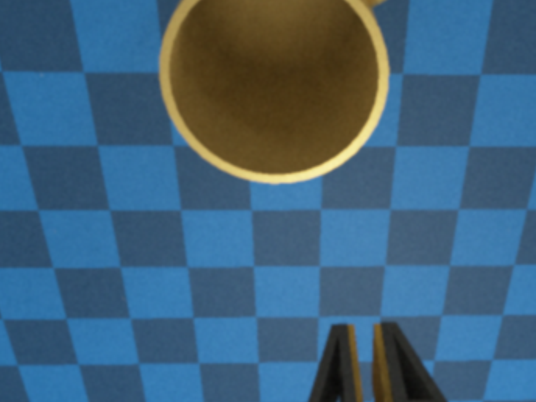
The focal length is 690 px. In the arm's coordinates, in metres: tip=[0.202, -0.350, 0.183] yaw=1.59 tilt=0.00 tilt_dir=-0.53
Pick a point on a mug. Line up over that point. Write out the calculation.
Mug: at (289, 38)
Where the gripper would land: (321, 20)
Offset right in the image ~ -0.014 m
Offset up in the image ~ -0.008 m
Image right, in the arm's axes = (cos(yaw), sin(yaw)) = (cos(1.59), sin(1.59)) = (-0.019, 1.000)
Image up, in the arm's axes = (-sin(yaw), cos(yaw)) = (-1.000, -0.019)
Move = offset right * image right + offset up * image up = -0.014 * (-0.019, 1.000) + (-0.008) * (-1.000, -0.019) = (0.008, -0.014) m
Goal = tip + move = (0.202, -0.350) + (0.008, -0.014) = (0.210, -0.364) m
Length of the move = sqrt(0.008**2 + (-0.014)**2) = 0.016 m
Lined up before moving (within 0.02 m)? 0.016 < 0.02, so yes
